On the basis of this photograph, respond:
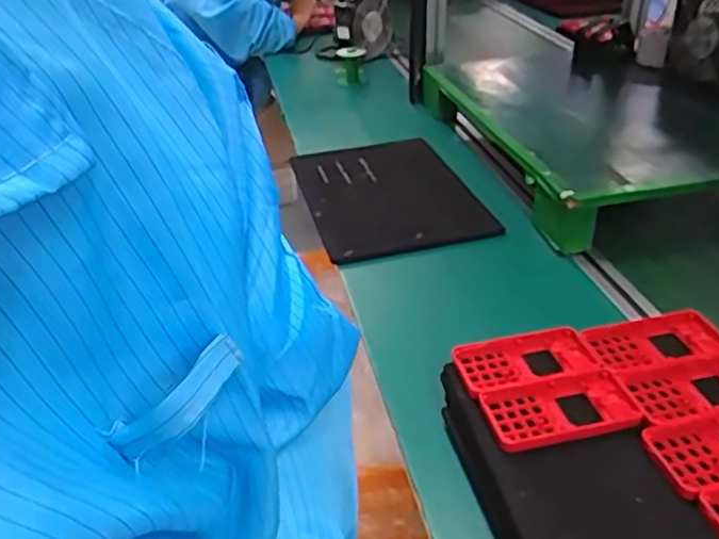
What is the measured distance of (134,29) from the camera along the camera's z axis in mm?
178

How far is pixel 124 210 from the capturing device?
168 millimetres

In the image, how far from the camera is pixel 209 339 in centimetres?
18.8

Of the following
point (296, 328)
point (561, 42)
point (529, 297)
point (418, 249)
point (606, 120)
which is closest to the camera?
point (296, 328)

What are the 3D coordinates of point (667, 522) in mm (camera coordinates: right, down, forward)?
(220, 181, 474)

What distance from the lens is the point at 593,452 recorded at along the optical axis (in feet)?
1.727

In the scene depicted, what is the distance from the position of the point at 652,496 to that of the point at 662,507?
0.033 feet

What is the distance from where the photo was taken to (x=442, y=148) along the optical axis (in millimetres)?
1169

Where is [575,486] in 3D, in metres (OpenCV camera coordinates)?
(0.164, 0.165, 0.502)

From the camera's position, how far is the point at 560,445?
0.532 meters

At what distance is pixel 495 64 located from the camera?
52.40 inches

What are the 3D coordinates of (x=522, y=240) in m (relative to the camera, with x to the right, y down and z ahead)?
(0.221, -0.040, 0.898)

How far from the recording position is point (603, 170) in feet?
2.885

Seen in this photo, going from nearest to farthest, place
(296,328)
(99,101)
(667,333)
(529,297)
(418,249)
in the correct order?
(99,101)
(296,328)
(667,333)
(529,297)
(418,249)

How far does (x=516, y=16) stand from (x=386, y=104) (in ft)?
2.232

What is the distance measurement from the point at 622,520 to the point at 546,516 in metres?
0.053

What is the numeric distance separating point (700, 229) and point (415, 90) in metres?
0.600

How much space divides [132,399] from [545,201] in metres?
0.823

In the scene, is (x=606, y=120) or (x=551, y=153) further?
(x=606, y=120)

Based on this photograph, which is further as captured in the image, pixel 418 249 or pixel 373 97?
pixel 373 97

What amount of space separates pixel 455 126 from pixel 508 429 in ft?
2.609

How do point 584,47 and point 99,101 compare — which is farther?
point 584,47

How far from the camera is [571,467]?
51.7 cm
